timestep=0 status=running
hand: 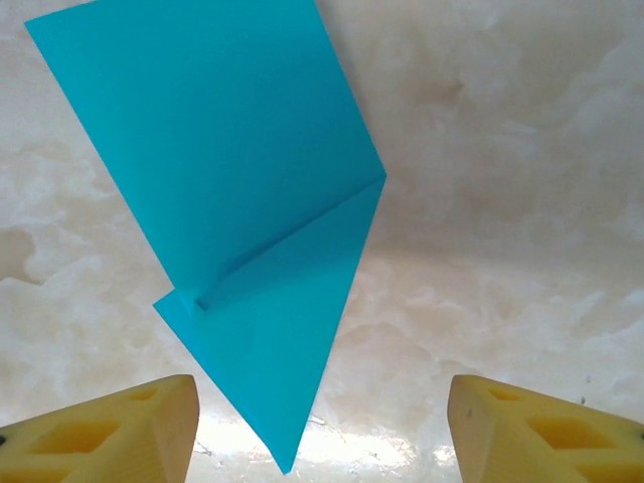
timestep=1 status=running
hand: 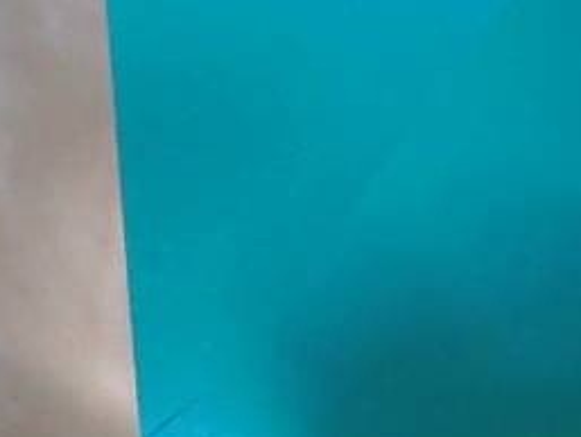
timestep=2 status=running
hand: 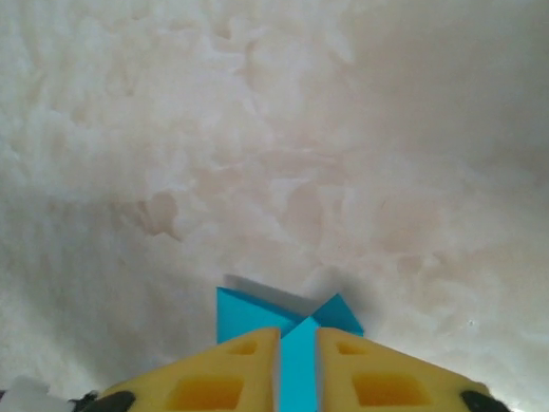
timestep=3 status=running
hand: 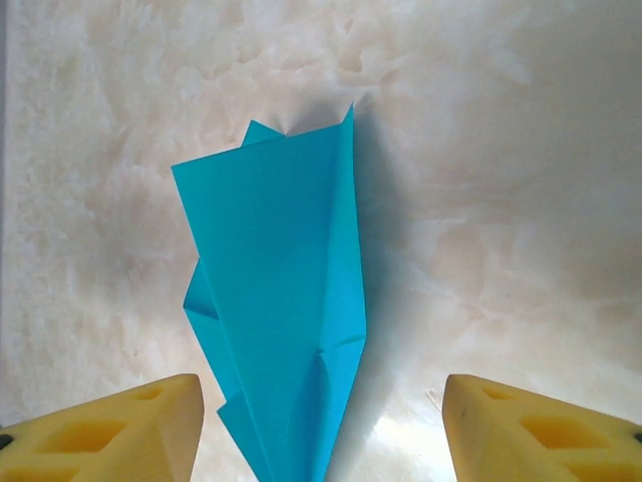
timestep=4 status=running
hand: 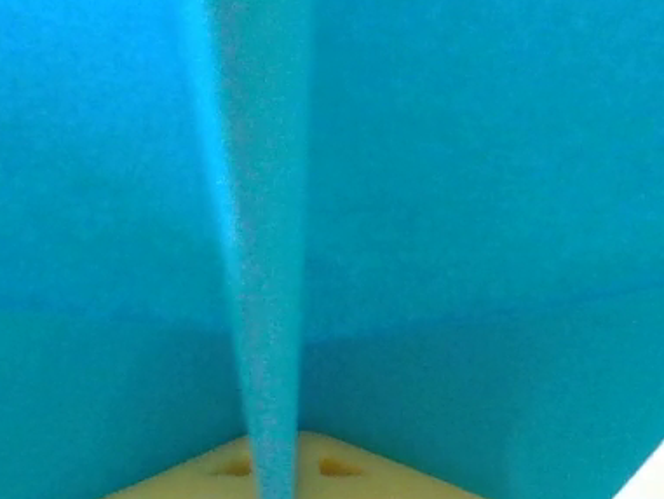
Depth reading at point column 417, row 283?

7.0 cm.

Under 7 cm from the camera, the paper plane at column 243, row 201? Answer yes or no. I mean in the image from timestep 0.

No.

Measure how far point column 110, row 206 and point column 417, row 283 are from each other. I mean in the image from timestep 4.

3.2 cm.

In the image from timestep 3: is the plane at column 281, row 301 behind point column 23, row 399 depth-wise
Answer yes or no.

No.

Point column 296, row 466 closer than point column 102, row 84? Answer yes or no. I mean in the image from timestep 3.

Yes.

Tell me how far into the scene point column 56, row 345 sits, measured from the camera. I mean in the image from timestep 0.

18.5 cm.

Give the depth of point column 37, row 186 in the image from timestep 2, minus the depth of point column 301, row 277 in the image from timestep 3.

19.0 cm.

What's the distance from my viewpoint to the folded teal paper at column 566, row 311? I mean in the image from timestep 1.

6.2 cm.

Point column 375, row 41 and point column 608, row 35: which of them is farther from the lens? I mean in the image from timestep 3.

Point column 375, row 41.

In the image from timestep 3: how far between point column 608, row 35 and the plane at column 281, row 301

14.2 cm.

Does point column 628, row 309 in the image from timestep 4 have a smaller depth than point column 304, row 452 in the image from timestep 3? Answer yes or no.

Yes.

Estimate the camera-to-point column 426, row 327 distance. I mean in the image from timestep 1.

7.0 cm.

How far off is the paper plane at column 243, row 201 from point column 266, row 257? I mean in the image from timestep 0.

2.3 cm.

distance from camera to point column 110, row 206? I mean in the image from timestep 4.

6.7 cm.

